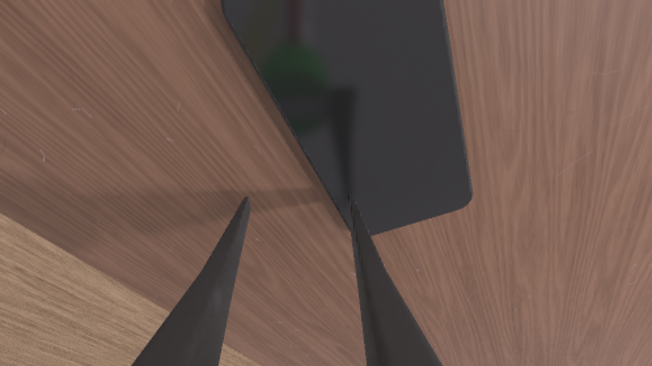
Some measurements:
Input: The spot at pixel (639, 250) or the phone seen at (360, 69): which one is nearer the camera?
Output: The phone seen at (360, 69), it seems.
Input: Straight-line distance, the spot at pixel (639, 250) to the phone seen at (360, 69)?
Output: Roughly 0.276 m.
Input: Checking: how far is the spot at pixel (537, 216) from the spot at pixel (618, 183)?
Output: approx 0.047 m
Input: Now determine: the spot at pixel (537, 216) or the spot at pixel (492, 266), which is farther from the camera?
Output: Probably the spot at pixel (492, 266).
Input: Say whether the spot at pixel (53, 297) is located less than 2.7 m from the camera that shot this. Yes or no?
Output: yes
